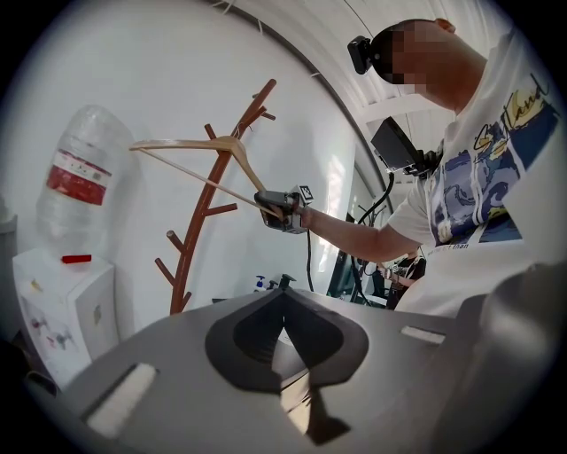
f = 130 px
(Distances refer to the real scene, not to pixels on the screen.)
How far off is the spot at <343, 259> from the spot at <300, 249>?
Estimated: 131 cm.

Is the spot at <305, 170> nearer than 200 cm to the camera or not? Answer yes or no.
yes

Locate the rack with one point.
<194, 236>

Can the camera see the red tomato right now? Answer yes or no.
no

